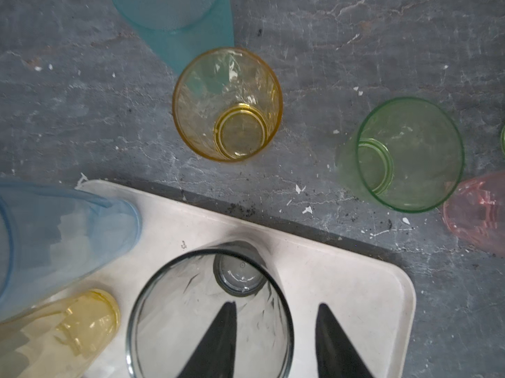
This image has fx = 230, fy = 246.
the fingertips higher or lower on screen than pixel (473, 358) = higher
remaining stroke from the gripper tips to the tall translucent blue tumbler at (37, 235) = 43 mm
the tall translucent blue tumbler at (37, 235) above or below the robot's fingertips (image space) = above
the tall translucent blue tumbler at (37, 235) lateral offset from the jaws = left by 130 mm
